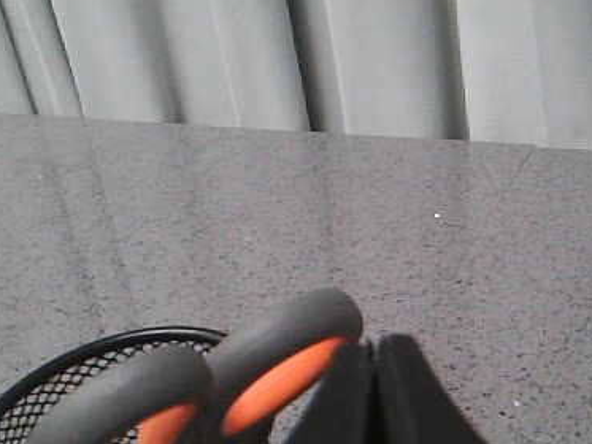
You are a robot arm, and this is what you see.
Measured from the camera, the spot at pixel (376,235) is 52.2 centimetres away.
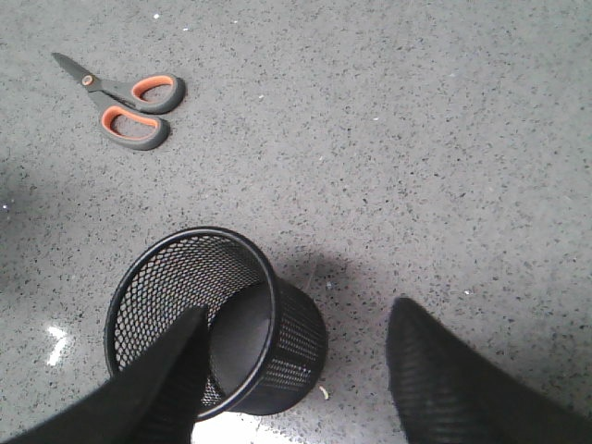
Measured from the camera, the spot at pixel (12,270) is 38.4 centimetres away.
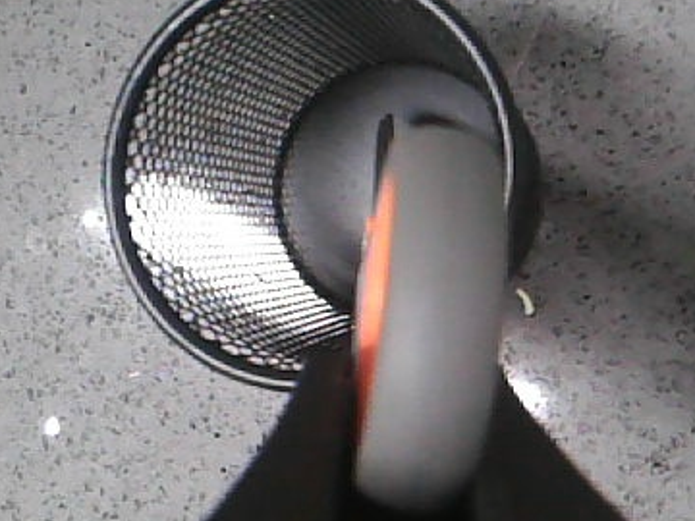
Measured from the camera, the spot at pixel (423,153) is 8.4 centimetres away.
